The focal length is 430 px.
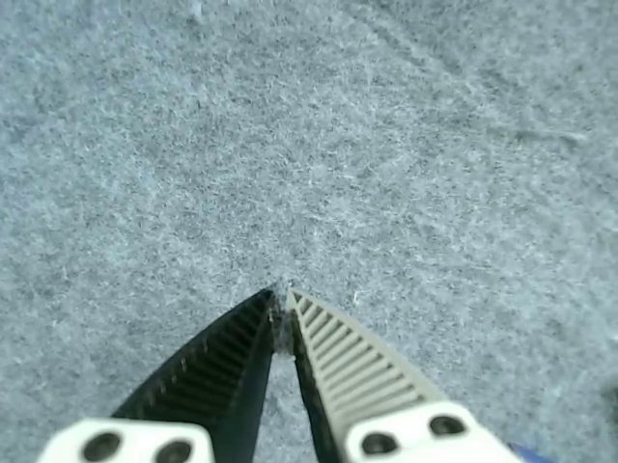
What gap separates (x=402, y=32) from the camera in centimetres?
13.7

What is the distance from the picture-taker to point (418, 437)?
0.071 metres

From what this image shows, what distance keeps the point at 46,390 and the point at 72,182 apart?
0.259 feet

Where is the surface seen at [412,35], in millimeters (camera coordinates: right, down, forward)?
(33, -61, 137)

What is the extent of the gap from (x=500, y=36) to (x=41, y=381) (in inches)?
7.80

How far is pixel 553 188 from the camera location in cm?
14.6

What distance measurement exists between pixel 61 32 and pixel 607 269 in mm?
197

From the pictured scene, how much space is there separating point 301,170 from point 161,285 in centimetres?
6.4

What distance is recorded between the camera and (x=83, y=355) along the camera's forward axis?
0.524 feet

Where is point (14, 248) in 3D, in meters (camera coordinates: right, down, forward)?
(-0.102, 0.006, 0.152)

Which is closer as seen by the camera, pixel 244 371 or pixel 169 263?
pixel 244 371

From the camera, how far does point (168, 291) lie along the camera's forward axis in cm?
15.4

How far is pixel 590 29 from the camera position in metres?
0.135

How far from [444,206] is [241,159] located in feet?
0.229

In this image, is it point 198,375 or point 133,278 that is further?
point 133,278

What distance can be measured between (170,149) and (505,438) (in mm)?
160

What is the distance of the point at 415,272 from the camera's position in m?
0.151

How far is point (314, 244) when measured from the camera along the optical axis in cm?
15.0

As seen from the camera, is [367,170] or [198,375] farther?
[367,170]

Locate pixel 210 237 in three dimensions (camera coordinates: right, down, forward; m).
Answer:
(-0.034, 0.002, 0.150)

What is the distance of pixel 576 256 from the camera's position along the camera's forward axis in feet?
0.492
